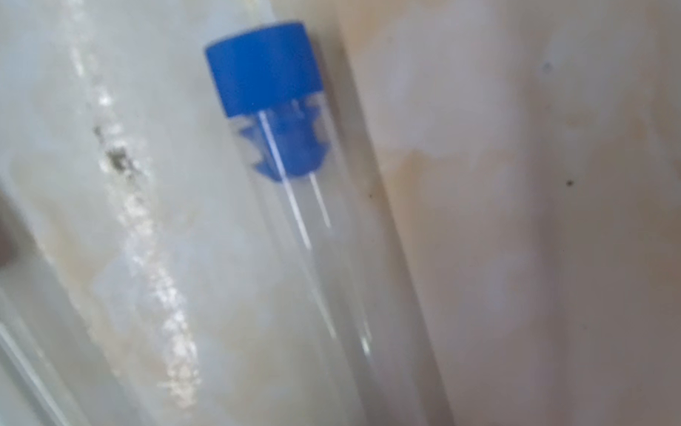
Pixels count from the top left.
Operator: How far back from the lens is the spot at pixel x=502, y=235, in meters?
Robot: 0.089
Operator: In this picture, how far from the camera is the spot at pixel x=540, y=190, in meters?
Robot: 0.087
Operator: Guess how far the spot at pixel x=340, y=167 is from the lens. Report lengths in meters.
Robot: 0.088
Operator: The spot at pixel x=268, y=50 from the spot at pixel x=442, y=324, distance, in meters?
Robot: 0.055
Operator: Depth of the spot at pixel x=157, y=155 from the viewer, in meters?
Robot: 0.088
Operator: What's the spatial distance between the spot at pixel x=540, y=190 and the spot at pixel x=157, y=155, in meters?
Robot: 0.067
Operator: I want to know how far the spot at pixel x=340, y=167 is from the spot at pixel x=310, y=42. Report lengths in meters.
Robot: 0.020
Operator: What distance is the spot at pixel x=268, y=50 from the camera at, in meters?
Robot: 0.078
